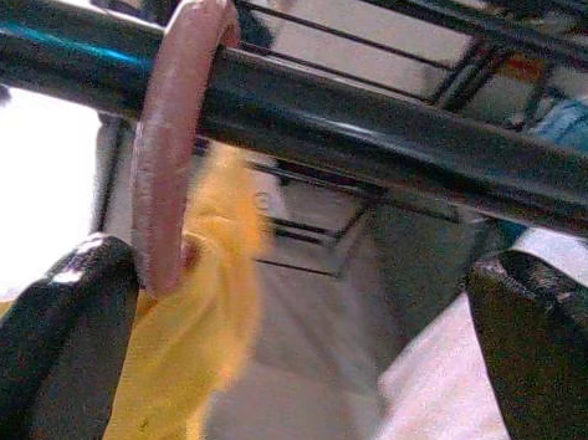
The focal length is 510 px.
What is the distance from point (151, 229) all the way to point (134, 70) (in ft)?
0.083

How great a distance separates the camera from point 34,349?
5.9 centimetres

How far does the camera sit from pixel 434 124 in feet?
0.297

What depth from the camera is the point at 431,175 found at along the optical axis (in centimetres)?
9.1

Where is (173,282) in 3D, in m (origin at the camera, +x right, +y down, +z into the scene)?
(-0.021, 0.011, 0.086)

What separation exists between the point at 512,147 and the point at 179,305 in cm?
7.1

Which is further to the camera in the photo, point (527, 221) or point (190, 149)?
point (527, 221)

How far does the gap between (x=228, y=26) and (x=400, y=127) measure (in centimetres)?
3.4

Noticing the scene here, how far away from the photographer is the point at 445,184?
92 millimetres

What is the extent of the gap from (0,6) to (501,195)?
8.9 cm

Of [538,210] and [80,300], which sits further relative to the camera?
[538,210]

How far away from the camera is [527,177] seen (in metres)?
0.093

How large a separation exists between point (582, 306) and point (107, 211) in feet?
2.192

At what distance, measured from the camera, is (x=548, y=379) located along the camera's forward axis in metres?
0.075

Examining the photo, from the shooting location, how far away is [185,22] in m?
0.074

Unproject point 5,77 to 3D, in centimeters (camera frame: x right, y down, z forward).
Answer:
(-4.6, -2.3, 7.8)

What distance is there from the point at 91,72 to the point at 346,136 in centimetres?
4.3

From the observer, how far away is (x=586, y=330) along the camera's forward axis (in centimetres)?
7.0

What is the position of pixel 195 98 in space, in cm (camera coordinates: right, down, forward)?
(-1.4, -1.8, 7.2)

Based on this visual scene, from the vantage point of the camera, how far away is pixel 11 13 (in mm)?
75

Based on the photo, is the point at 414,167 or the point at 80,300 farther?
the point at 414,167
